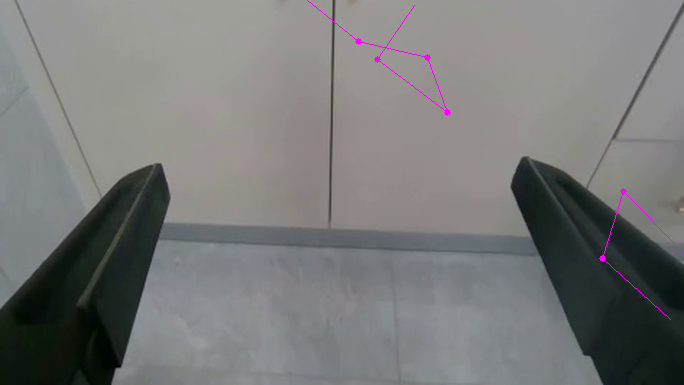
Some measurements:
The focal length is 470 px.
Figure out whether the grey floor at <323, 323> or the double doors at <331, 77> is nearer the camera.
the double doors
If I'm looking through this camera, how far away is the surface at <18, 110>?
641mm
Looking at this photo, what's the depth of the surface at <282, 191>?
829mm
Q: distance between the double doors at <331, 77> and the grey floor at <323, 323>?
470mm
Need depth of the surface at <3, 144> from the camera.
613mm
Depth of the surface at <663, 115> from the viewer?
722mm
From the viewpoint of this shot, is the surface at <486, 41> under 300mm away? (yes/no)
no
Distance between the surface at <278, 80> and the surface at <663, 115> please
567mm
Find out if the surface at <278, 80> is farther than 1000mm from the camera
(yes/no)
no
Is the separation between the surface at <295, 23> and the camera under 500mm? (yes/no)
no
